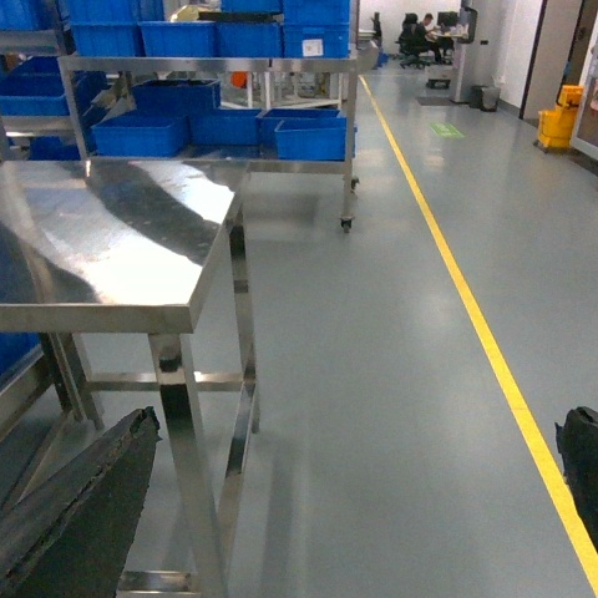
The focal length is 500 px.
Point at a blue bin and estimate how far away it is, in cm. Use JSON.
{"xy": [202, 31], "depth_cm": 242.5}
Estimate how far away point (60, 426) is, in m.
1.38
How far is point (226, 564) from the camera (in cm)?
88.4
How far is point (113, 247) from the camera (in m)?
0.69
